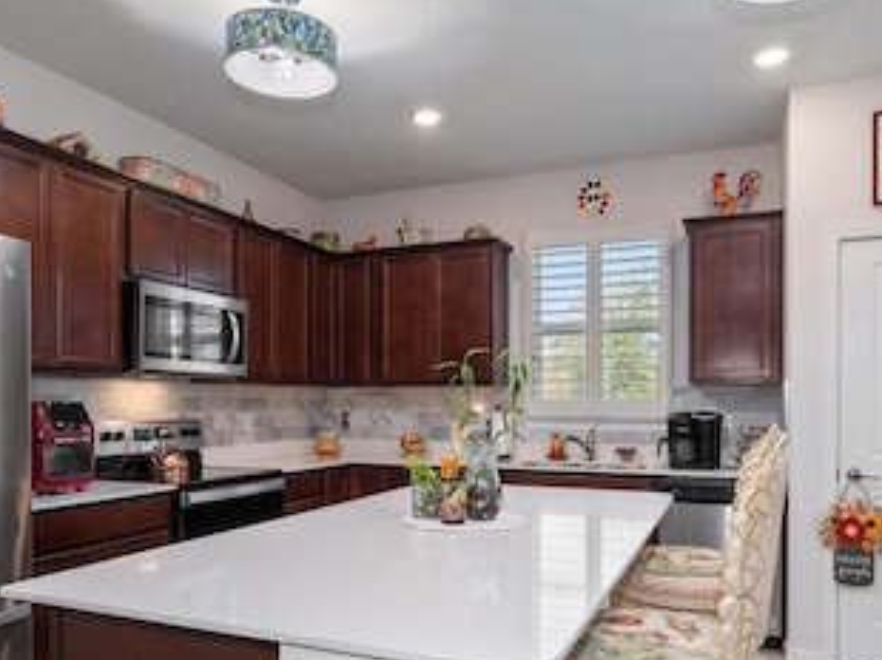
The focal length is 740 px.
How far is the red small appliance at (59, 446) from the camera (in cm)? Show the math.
Edge pixels: (63, 399), (63, 493)
True size ~ 37.4 cm
Size in pixels = 493 - 399 = 94 px
Depth = focal length * true size / size in pixels = 740 * 37.4 / 94 = 294.4 cm
